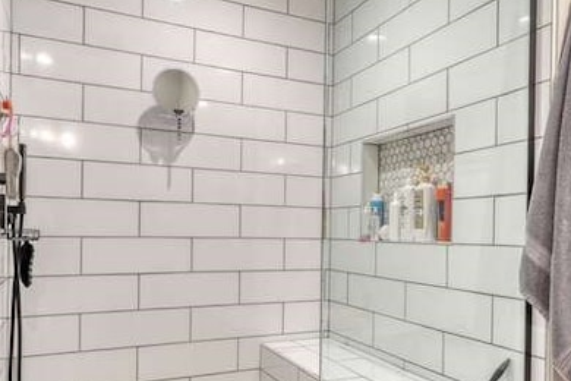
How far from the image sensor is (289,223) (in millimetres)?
2249

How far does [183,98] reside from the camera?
2.07 m

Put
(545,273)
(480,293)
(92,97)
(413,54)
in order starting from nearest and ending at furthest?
(545,273) < (480,293) < (413,54) < (92,97)

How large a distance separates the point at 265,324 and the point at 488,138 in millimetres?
1261

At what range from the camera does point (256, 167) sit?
7.25ft

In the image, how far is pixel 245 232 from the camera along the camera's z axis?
217cm

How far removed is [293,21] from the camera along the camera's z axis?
2.33 meters

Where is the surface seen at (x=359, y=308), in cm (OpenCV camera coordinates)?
(27, 42, 174)

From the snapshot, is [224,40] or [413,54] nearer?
[413,54]

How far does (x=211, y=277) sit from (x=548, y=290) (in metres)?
1.35

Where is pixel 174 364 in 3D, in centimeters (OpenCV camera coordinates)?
(-45, 72, 202)

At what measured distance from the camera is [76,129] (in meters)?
1.94

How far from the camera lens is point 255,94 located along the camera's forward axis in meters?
2.23

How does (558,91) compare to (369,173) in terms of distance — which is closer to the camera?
(558,91)

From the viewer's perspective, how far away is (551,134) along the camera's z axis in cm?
116

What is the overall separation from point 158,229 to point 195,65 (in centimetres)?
70

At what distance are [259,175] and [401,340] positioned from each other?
3.19 ft

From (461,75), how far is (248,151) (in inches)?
39.2

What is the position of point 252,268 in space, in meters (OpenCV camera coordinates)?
(-0.14, 0.35, 2.17)

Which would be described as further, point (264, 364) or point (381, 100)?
point (264, 364)

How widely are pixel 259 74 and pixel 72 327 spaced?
129cm

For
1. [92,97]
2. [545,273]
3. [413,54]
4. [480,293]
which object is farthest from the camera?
[92,97]

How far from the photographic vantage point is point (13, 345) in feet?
5.73
